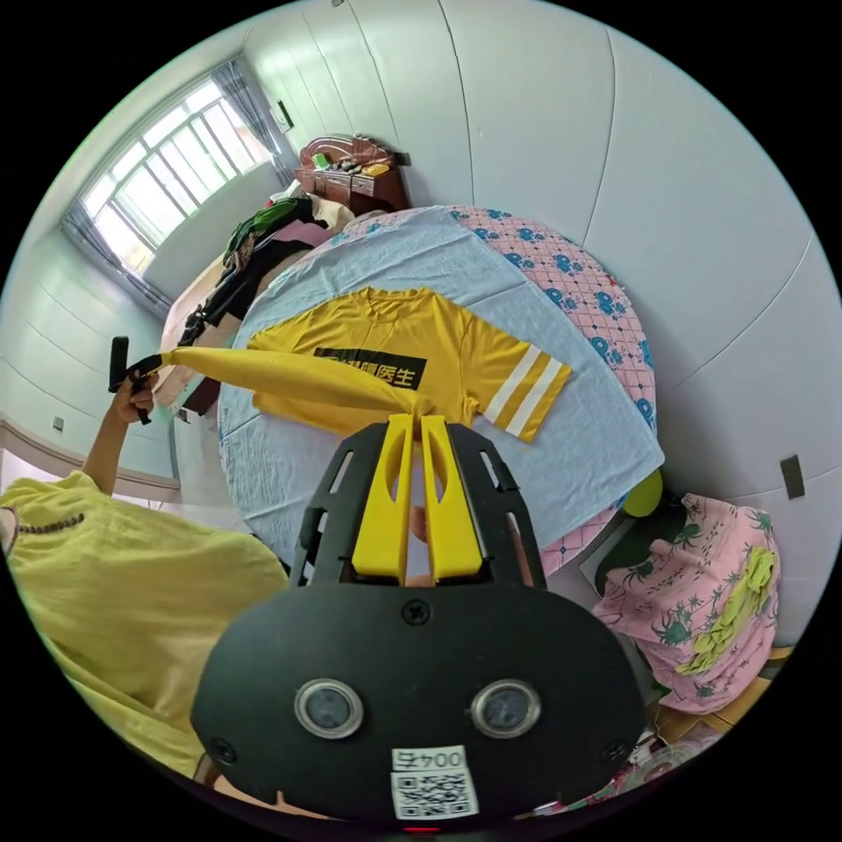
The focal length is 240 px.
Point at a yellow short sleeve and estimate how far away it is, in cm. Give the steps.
Position in the image: (510, 381)
Endpoints: (460, 354), (551, 406)
Size in the image = √((551 - 460)² + (406 - 354)²) = 105 px
True size ≈ 24.2 cm
Depth = focal length × true size / size in the image = 240 × 24.2 / 105 = 55.3 cm
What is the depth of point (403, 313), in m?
0.640
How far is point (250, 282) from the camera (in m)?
1.361
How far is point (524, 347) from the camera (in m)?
0.547
